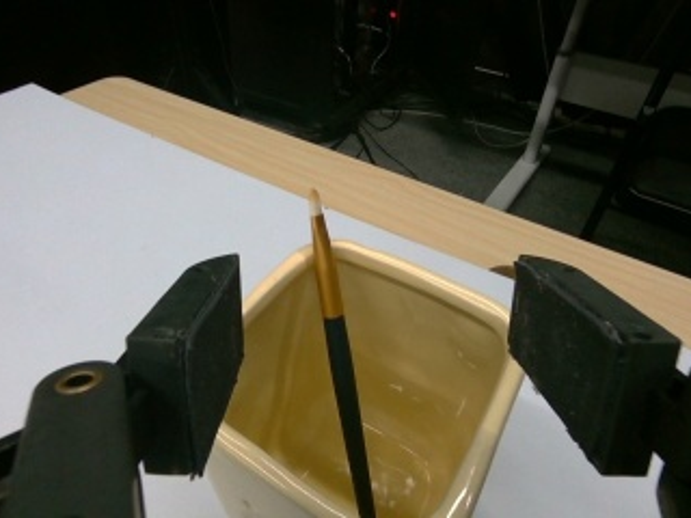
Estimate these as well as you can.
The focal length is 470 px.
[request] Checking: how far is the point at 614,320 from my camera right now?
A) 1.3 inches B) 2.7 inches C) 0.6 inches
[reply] B
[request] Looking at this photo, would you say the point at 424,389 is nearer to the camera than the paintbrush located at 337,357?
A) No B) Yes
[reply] A
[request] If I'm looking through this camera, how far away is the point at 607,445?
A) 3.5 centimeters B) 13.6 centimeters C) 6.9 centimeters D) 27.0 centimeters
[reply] C
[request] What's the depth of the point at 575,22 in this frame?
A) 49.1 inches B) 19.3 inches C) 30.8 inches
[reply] A
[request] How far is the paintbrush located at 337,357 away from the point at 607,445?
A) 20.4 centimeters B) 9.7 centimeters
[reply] B
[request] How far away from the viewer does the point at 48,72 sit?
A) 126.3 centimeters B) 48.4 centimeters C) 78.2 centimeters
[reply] A
